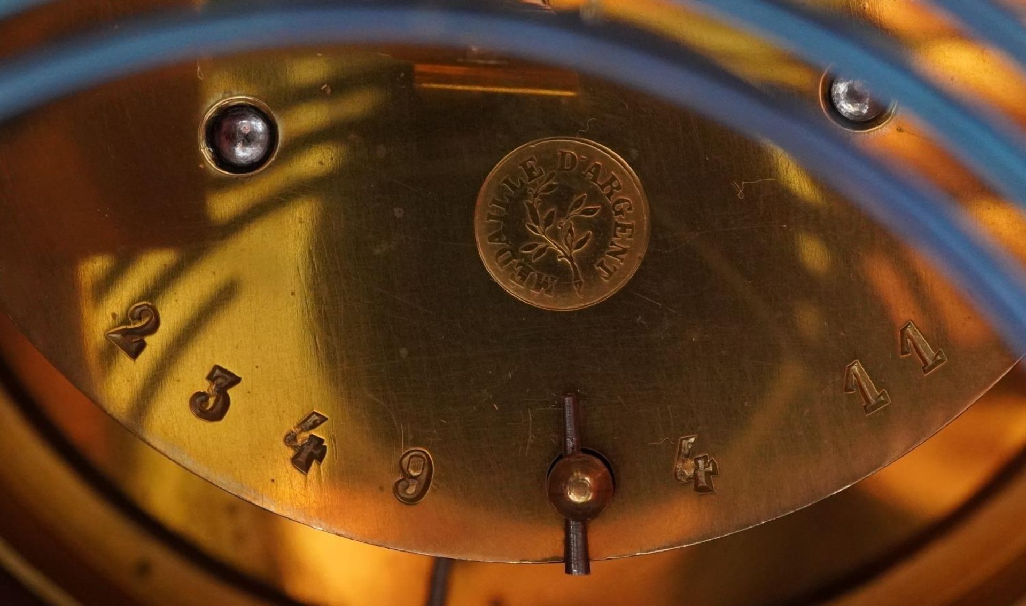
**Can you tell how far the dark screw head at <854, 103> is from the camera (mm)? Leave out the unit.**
93

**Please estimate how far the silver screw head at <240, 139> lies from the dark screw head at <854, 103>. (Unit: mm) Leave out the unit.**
38

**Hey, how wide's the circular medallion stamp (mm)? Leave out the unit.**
11

